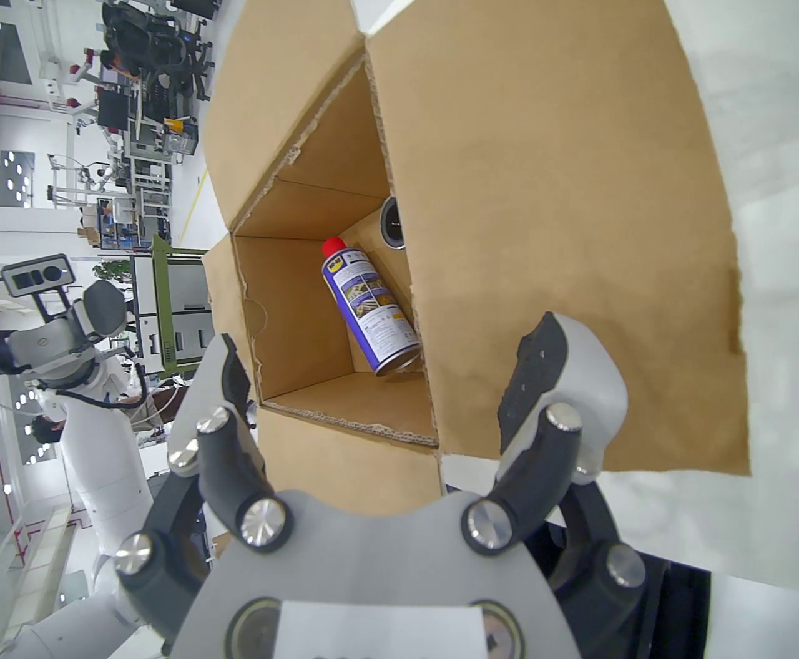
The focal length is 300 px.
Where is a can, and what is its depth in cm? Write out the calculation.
Pixel: (376, 319)
Endpoints: (344, 315), (389, 291)
Size in pixels = √((389 - 344)² + (315 - 291)²) = 51 px
Actual size ≈ 6.1 cm
Distance = focal length · actual size / size in pixels = 300 · 6.1 / 51 = 35.9 cm
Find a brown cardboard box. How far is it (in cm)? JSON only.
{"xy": [542, 147], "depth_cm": 11.6}
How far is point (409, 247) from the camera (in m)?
0.165
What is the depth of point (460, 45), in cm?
13.0
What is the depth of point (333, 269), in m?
0.370
